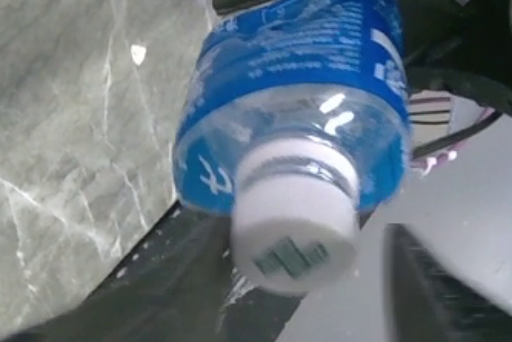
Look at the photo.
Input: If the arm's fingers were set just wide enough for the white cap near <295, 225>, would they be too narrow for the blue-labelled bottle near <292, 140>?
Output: yes
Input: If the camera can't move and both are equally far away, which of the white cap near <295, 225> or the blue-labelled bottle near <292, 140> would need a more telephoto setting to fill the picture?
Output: the white cap
